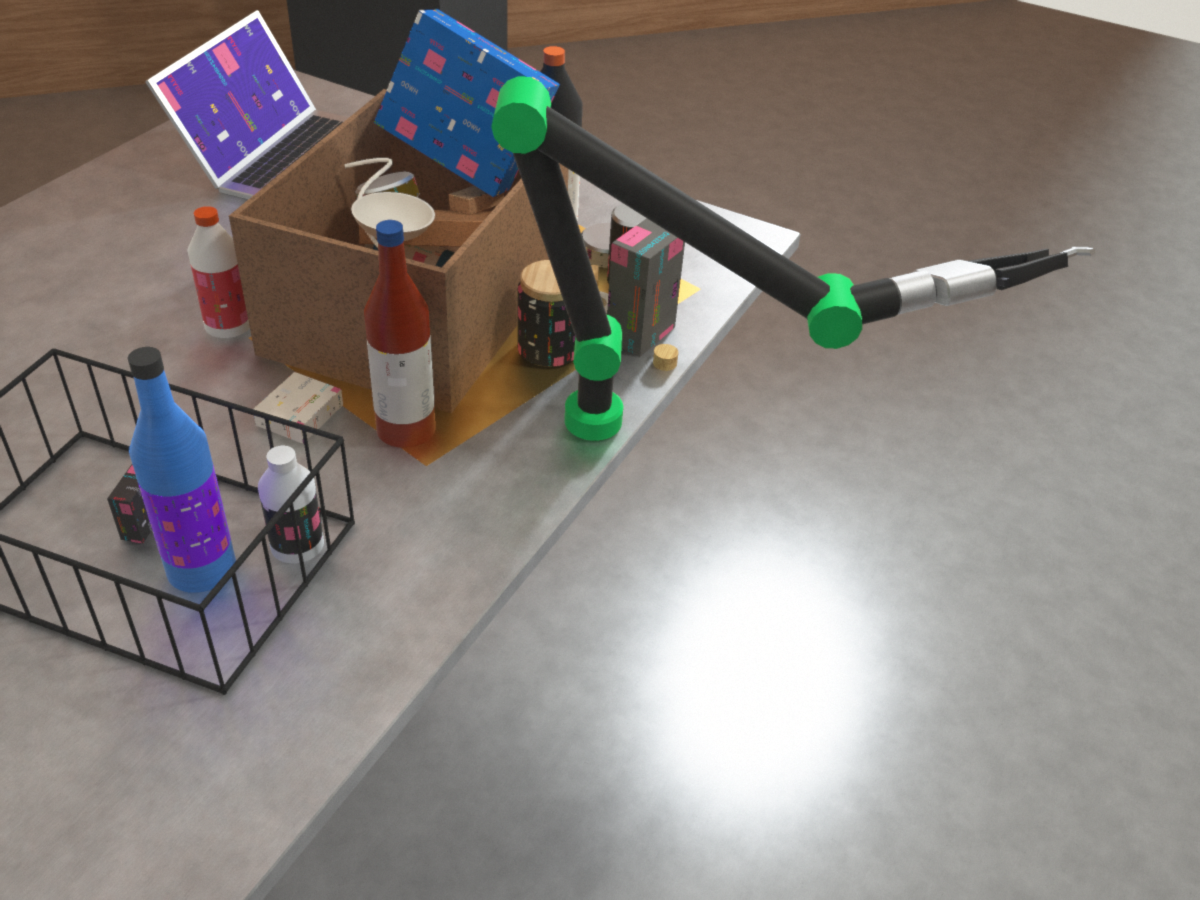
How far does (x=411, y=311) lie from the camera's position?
52.68 inches

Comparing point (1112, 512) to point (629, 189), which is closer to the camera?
point (629, 189)

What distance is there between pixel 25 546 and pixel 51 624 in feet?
0.427

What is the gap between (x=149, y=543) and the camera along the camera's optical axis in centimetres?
132.1

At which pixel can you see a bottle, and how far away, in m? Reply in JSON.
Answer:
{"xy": [177, 482], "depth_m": 1.161}

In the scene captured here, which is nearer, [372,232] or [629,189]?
[629,189]

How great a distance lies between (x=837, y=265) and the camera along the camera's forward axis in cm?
356.4

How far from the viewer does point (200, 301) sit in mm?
1580

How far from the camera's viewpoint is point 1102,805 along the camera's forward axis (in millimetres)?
2207

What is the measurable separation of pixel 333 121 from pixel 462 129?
0.581 metres

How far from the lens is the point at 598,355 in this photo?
1.400 meters

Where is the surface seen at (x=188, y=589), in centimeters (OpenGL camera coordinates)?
(-45.4, -15.4, -126.8)

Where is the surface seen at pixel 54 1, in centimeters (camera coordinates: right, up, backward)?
(-187.2, 153.9, -394.1)

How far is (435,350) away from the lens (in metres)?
1.454

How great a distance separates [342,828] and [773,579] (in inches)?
42.18

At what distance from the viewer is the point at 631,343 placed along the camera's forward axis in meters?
1.621

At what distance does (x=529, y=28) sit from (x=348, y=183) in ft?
10.491
